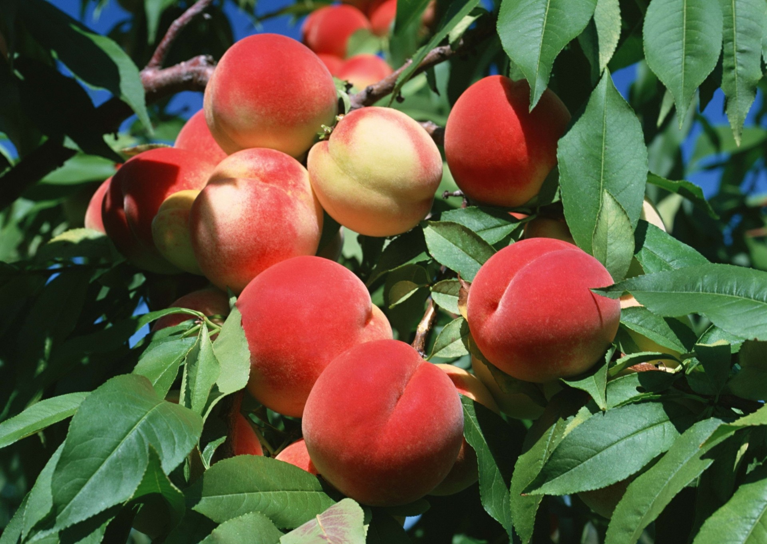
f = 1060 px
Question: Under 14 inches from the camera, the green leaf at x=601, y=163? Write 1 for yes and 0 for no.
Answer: 0

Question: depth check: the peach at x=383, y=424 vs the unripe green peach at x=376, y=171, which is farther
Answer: The unripe green peach.

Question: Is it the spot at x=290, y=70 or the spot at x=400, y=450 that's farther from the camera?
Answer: The spot at x=290, y=70.

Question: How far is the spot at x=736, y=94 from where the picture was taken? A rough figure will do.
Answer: About 20 inches.

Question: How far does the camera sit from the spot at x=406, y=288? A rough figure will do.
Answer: About 22 inches.

